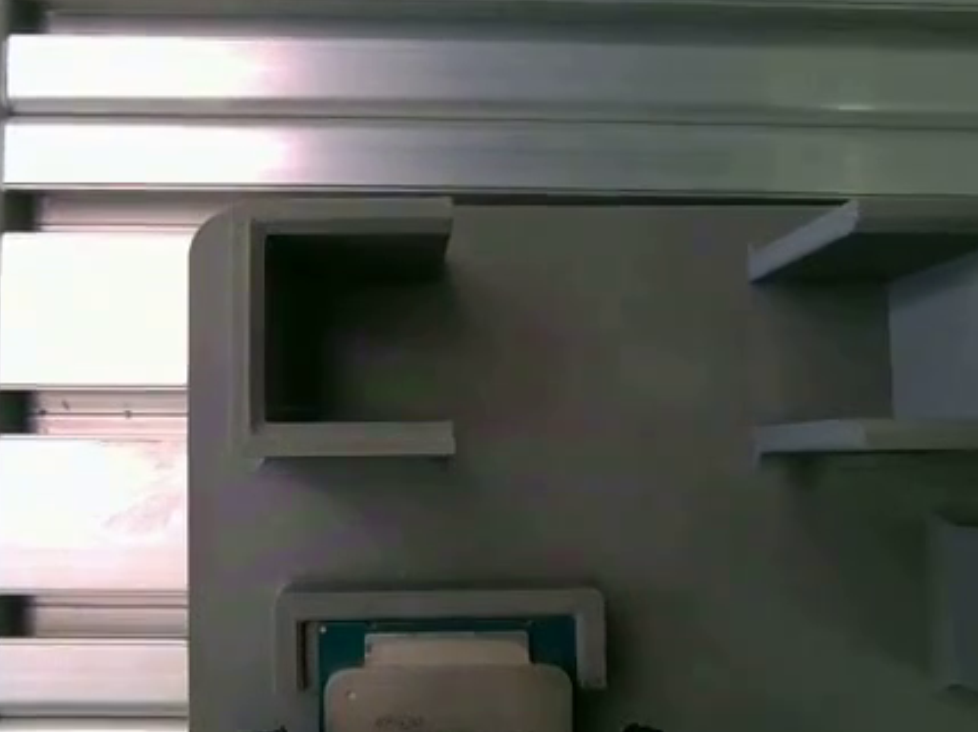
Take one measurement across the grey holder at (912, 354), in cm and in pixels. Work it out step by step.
True span ≈ 3.8 cm
Endpoints: (909, 202), (915, 451)
Span in the image = √((915 - 909)² + (451 - 202)²) = 249 px
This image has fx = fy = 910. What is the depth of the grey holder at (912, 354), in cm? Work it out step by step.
Depth = focal length · true span / span in the image = 910 · 3.8 / 249 = 13.9 cm
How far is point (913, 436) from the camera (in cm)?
13.3
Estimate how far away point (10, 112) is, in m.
0.182
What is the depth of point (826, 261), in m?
0.156
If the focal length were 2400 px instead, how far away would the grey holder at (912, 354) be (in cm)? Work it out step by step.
Depth = focal length · true span / span in the image = 2400 · 3.8 / 249 = 36.6 cm
